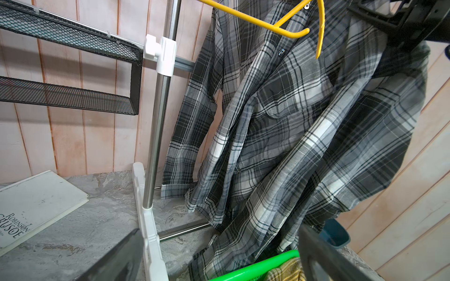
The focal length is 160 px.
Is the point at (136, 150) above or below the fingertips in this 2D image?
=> In the 2D image, the point at (136, 150) is above the fingertips.
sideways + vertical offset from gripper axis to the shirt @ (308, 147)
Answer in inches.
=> To line the gripper up with the shirt @ (308, 147) in its own frame, it should move 5.6 in right and 1.3 in down.
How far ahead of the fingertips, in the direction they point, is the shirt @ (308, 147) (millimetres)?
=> Along the gripper's pointing direction, the shirt @ (308, 147) lies ahead of the fingertips by 164 mm.
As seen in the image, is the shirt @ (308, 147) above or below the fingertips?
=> The shirt @ (308, 147) appears above the fingertips in the image.
